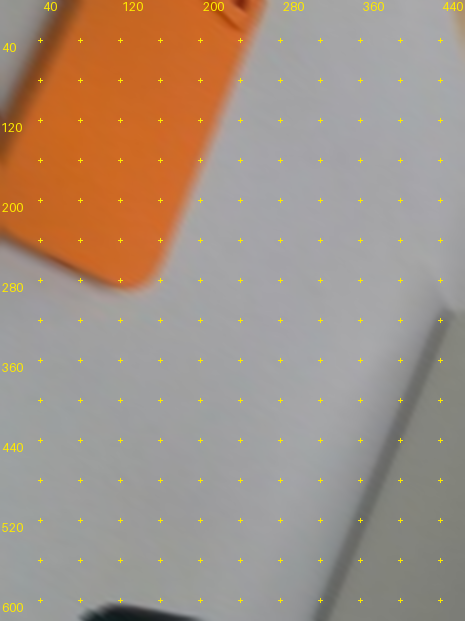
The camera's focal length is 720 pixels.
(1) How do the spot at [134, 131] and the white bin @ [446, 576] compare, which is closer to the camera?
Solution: The spot at [134, 131].
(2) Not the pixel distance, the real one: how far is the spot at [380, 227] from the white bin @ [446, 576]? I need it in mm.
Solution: 186 millimetres.
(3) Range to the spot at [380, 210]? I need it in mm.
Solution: 400 millimetres.
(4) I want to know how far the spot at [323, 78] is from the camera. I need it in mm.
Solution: 335 millimetres.
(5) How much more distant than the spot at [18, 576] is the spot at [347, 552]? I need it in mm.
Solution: 181 millimetres.
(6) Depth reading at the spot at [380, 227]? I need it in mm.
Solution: 403 millimetres.
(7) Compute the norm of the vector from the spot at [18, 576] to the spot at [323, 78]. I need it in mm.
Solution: 240 millimetres.
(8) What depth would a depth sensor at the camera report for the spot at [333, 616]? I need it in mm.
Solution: 416 millimetres.
